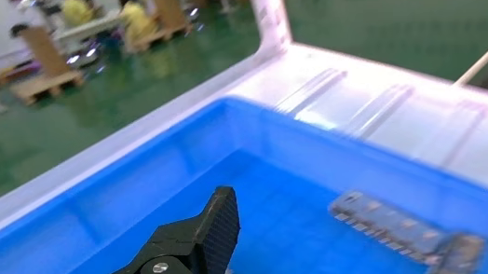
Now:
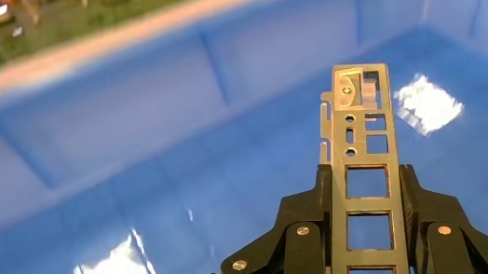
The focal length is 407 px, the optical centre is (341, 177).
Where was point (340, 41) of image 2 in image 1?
[177, 176]
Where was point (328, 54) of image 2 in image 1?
[170, 187]
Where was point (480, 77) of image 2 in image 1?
[277, 181]
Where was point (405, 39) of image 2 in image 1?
[226, 162]
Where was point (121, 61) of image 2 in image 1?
[11, 232]
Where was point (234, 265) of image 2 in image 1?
on the gripper
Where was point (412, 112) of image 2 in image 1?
hidden
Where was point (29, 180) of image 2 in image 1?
out of view
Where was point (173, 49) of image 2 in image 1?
[50, 214]
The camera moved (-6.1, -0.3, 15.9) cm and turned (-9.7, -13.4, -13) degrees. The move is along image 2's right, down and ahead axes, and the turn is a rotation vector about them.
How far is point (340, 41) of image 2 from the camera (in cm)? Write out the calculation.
In image 1: (177, 176)
Lens distortion: small
Corrected for the turn = (177, 176) rotated by (9.7, 13.4, 13) degrees = (289, 84)
Shift in x = 289 − 340 = -51 px
Pixels from centre = 289 − 341 = -52 px
Depth = (focal length × move right − pixels from centre × move ahead) ÷ shift = (407 × (-6.1) − (-52) × 15.9) ÷ (-51) = (-2482.7 − (-826.8)) ÷ (-51) = -1655.9 ÷ (-51) = 32.5 cm
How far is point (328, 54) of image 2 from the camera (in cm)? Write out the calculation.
In image 1: (170, 187)
Lens distortion: small
Corrected for the turn = (170, 187) rotated by (9.7, 13.4, 13) degrees = (281, 93)
Shift in x = 281 − 328 = -47 px
Pixels from centre = 281 − 341 = -60 px
Depth = (focal length × move right − pixels from centre × move ahead) ÷ shift = (407 × (-6.1) − (-60) × 15.9) ÷ (-47) = (-2482.7 − (-954)) ÷ (-47) = -1528.7 ÷ (-47) = 32.5 cm
